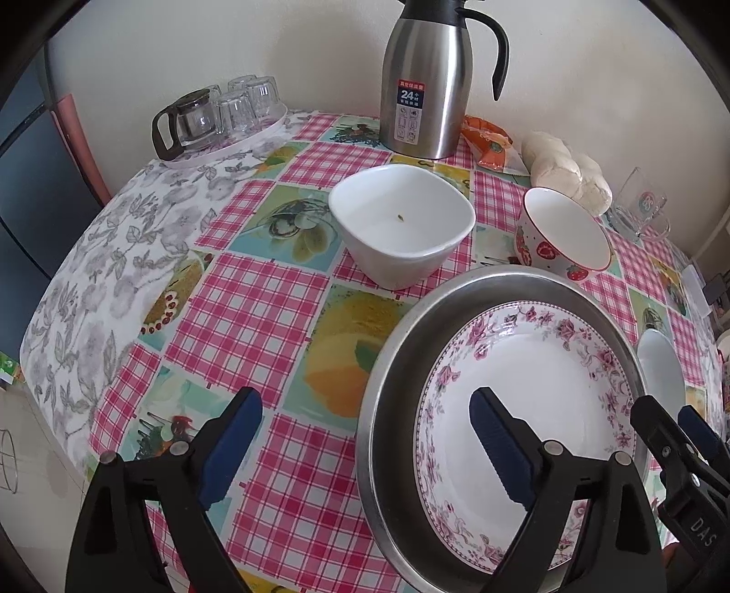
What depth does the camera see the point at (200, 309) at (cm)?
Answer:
about 23.2 cm
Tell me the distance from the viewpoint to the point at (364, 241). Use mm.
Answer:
about 187 mm
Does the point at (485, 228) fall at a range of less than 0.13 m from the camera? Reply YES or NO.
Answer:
NO
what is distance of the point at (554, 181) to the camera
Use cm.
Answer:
about 29.9 cm
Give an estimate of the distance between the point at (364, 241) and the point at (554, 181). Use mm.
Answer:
about 324 mm
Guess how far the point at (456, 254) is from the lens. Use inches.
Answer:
about 10.5 in
